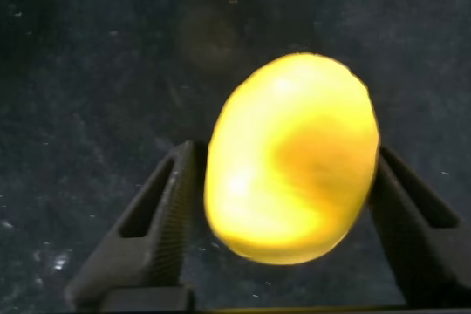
Q1. how wide is the yellow lemon, more than 31 mm? Reply YES or NO.
A1. YES

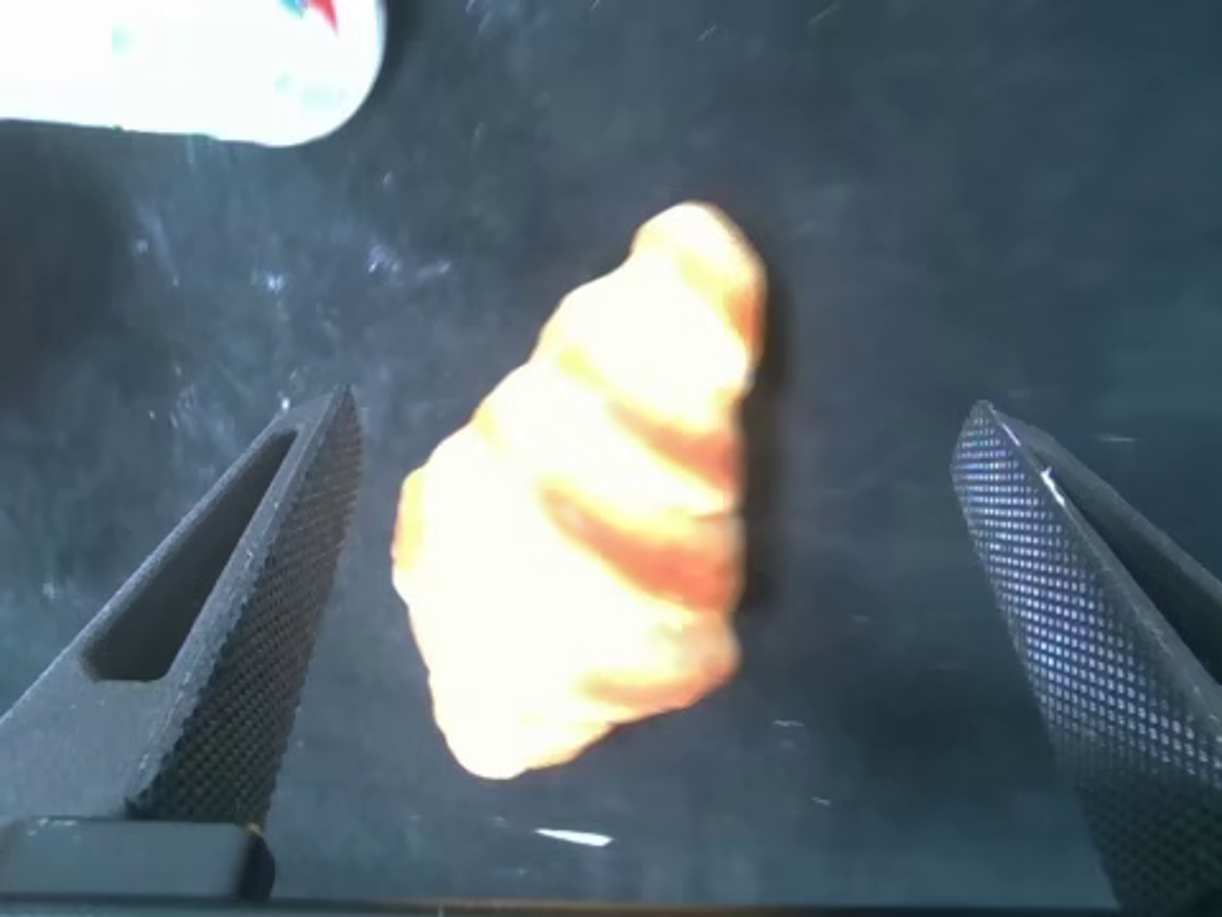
Q2. how wide is the croissant, more than 41 mm? Reply YES or NO.
A2. YES

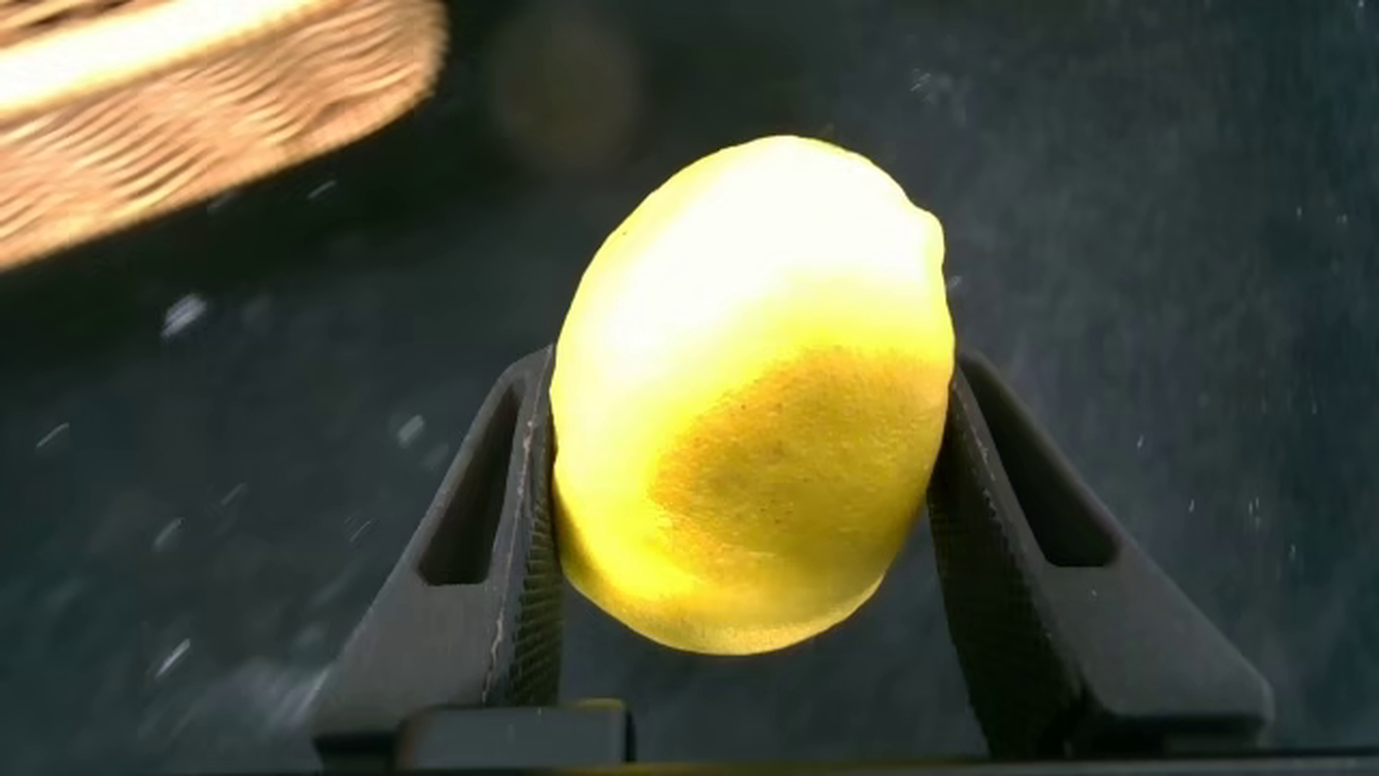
Q3. how wide is the lemon, more than 81 mm? Reply YES or NO.
A3. NO

